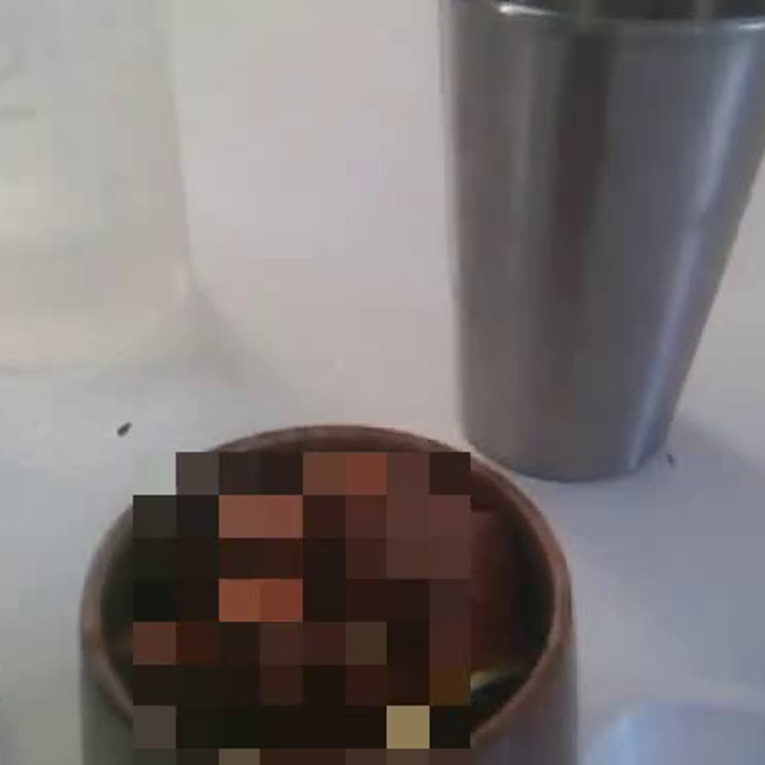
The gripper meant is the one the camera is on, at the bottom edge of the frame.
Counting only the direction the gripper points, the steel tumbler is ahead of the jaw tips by 101 mm.
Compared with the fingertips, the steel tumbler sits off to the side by 45 mm to the right.
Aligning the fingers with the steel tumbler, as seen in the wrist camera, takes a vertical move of 64 mm up.
